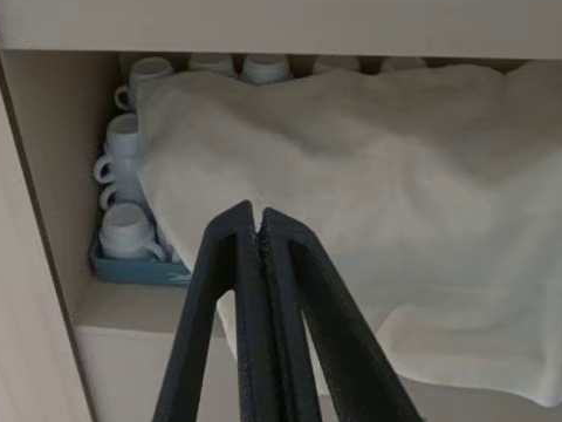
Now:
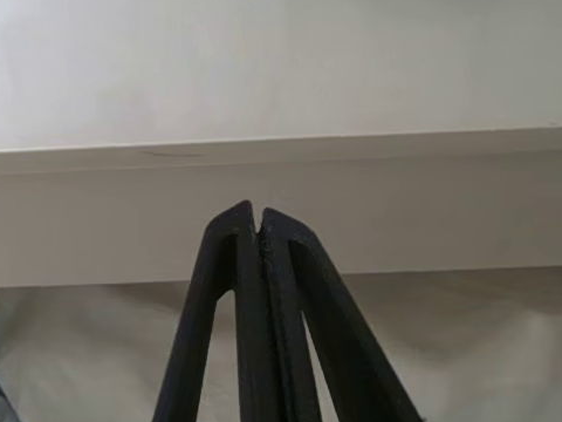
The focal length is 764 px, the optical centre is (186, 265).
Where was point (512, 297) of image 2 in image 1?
[552, 137]
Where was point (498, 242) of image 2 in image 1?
[527, 33]
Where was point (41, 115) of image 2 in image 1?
out of view
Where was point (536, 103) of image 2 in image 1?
out of view
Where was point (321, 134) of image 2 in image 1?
out of view
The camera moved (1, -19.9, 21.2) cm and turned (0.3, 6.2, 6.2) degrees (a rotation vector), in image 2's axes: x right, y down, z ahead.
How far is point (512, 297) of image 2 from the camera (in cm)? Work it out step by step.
Match in image 1: (552, 137)
Lens distortion: small
Corrected for the turn = (552, 137) rotated by (-0.3, -6.2, -6.2) degrees = (440, 114)
Disparity in y = 114 - 297 = -183 px
Pixels from centre = 114 - 265 = -151 px
Depth = (focal length * move down - pixels from centre * move ahead) / disparity = (764 * (-19.9) - (-151) * 21.2) / (-183) = (-15203.6 - (-3201.2)) / (-183) = -12002.4 / (-183) = 65.6 cm
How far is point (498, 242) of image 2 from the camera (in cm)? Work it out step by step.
Match in image 1: (527, 33)
Lens distortion: small
Corrected for the turn = (527, 33) rotated by (-0.3, -6.2, -6.2) degrees = (407, 17)
Disparity in y = 17 - 242 = -225 px
Pixels from centre = 17 - 265 = -248 px
Depth = (focal length * move down - pixels from centre * move ahead) / disparity = (764 * (-19.9) - (-248) * 21.2) / (-225) = (-15203.6 - (-5257.6)) / (-225) = -9946 / (-225) = 44.2 cm
